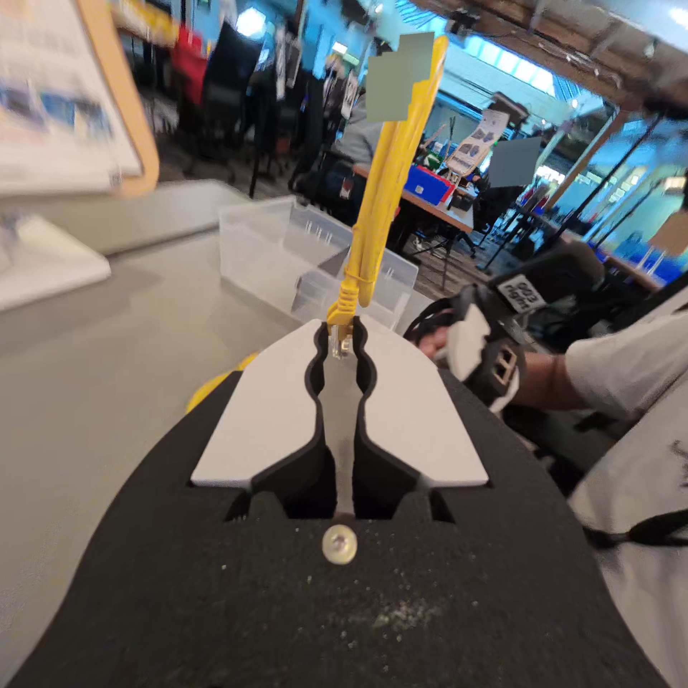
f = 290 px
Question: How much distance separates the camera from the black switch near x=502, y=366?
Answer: Approx. 0.208 metres.

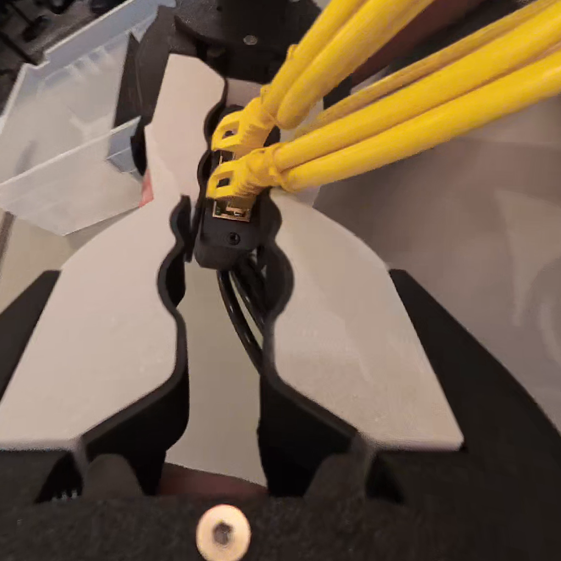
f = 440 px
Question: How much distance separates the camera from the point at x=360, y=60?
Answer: Approx. 0.086 metres.

